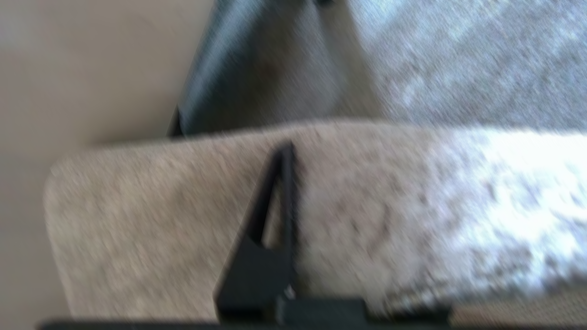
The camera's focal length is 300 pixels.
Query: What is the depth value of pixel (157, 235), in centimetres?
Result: 15.0 cm
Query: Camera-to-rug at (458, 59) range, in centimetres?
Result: 26.6 cm
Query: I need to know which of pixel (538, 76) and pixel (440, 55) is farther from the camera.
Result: pixel (440, 55)
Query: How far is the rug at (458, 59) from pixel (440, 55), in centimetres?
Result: 1.6 cm
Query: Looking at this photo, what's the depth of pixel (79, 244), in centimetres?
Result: 16.1 cm
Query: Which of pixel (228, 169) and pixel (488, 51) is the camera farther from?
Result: pixel (488, 51)
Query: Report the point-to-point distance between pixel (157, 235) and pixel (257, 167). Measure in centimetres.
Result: 6.3 cm
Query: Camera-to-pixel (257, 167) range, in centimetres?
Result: 14.1 cm
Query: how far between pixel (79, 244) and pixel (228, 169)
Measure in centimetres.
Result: 9.6 cm
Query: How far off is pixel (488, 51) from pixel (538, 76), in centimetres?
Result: 4.3 cm
